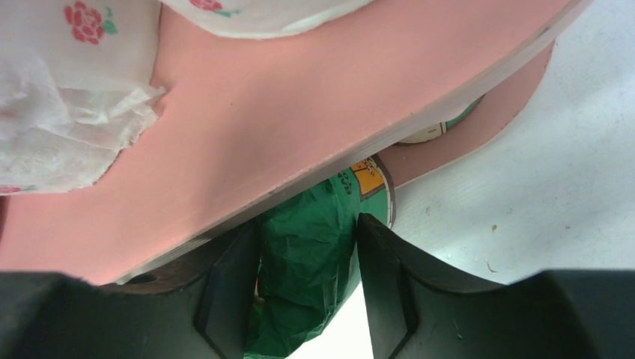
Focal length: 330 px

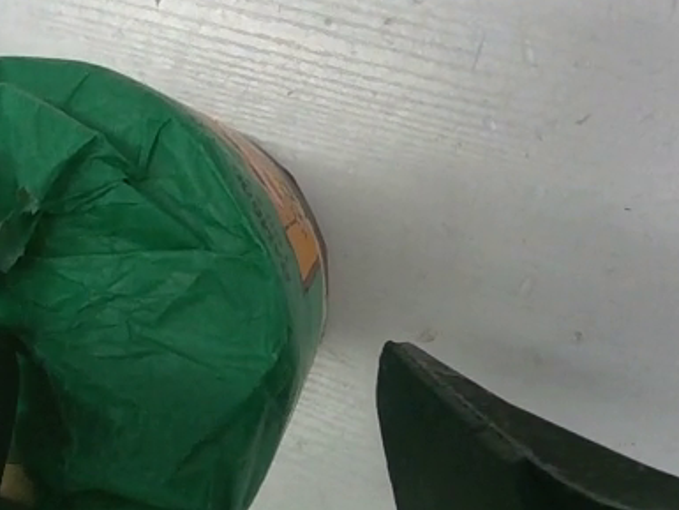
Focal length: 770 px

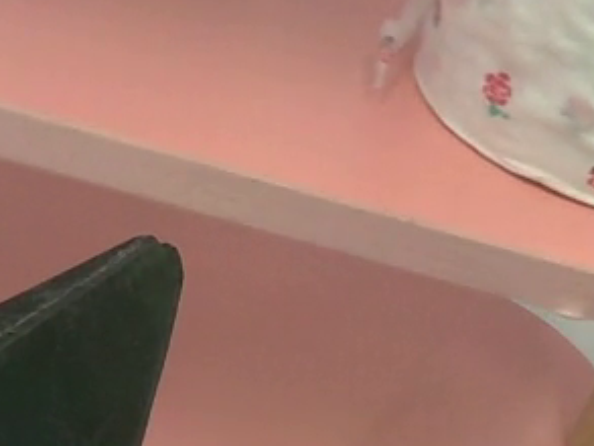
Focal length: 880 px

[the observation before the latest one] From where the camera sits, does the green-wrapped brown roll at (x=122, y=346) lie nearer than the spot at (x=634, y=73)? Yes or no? yes
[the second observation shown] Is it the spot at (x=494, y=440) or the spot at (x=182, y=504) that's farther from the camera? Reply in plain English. The spot at (x=182, y=504) is the more distant one.
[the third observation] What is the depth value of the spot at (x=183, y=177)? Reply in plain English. I'd say 0.213 m.
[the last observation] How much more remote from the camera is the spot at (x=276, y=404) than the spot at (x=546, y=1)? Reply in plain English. The spot at (x=276, y=404) is 0.165 m farther back.
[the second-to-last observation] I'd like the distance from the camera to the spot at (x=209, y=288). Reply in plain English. About 0.123 m from the camera.
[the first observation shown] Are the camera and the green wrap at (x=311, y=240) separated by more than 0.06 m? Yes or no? yes
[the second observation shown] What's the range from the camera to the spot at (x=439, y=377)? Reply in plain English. 0.122 m, roughly.
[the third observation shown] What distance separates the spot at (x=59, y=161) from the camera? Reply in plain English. Roughly 0.218 m from the viewpoint.
